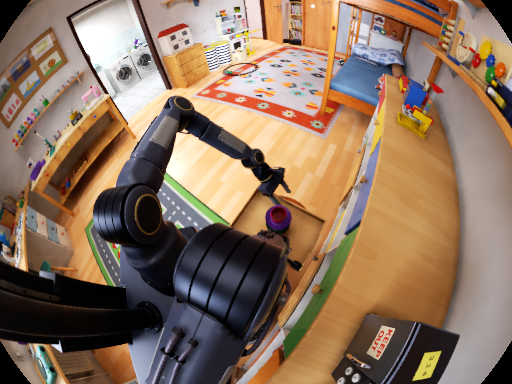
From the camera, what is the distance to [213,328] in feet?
0.36

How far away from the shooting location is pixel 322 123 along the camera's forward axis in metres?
1.64

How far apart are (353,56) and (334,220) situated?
2.54 metres

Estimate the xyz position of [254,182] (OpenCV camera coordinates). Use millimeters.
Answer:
(-11, -73, 1364)

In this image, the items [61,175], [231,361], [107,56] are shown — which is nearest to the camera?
[231,361]

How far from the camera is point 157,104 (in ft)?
7.43

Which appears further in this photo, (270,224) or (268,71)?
(268,71)

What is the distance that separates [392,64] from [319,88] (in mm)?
1333

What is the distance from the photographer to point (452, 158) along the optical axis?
457mm

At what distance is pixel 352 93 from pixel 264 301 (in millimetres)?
1821

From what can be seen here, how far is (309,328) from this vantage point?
29.8 centimetres

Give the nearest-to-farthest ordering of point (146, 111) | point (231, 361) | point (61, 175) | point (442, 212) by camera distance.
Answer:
point (231, 361) < point (442, 212) < point (61, 175) < point (146, 111)

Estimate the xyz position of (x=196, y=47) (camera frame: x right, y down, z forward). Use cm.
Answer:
(-92.2, -223.8, 201.6)

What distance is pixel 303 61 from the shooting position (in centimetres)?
258.0

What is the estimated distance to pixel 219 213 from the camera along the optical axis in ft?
4.14

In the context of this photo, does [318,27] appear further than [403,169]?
Yes

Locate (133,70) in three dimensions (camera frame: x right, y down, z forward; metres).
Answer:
(-2.959, -2.935, 2.872)

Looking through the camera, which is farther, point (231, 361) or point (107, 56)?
point (107, 56)

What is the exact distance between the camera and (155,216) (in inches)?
10.71

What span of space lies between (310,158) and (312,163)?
0.06 meters

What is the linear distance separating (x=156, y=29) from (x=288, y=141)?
266.4cm

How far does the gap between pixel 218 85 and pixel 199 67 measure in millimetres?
583

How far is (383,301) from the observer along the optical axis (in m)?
0.29
